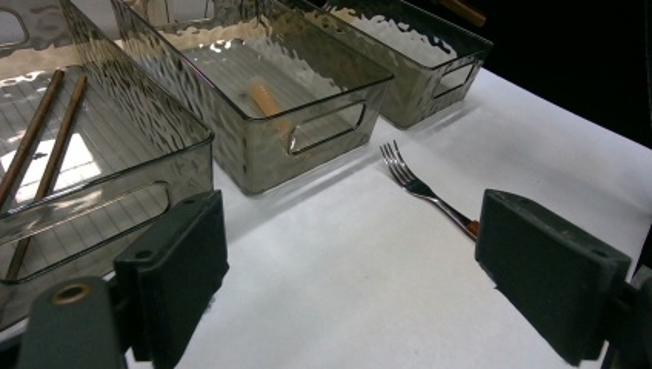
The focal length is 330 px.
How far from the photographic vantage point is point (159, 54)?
0.950ft

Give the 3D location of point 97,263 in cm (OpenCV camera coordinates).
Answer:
(-13.1, 4.5, 19.0)

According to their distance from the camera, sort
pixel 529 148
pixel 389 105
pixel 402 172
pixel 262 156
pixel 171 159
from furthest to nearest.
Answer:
pixel 529 148
pixel 389 105
pixel 402 172
pixel 262 156
pixel 171 159

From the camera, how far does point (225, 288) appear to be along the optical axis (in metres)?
0.213

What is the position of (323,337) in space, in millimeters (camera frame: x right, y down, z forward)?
(-1, 93, 203)

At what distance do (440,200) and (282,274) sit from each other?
0.158m

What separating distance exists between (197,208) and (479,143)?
371mm

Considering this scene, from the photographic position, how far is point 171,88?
0.299 metres

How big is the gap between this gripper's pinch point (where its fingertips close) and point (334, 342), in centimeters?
12.5

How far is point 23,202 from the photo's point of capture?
22.6cm

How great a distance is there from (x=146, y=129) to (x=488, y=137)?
366 mm

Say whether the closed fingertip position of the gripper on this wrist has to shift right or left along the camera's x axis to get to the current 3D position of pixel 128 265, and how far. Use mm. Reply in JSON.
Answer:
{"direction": "left", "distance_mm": 47}

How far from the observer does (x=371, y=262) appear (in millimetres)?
247

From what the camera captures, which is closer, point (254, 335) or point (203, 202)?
point (203, 202)

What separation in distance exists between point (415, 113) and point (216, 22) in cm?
27.8

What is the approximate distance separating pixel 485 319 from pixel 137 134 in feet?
1.030

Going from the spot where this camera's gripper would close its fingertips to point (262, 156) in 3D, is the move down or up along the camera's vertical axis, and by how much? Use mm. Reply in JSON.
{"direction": "up", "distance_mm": 29}

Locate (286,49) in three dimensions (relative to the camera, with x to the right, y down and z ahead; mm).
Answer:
(-46, -160, 395)

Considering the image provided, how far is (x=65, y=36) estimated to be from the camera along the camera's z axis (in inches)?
12.83

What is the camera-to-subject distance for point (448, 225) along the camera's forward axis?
287mm

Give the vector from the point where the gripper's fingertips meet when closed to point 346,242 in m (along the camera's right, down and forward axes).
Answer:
(0.006, 0.036, 0.142)

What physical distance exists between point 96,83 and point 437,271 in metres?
0.363

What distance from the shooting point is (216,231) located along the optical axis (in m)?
0.091

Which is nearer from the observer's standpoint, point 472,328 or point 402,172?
point 472,328

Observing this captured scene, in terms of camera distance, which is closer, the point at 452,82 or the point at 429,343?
the point at 429,343

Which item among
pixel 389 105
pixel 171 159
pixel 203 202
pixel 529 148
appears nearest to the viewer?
pixel 203 202

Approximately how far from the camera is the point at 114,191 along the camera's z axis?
0.168 metres
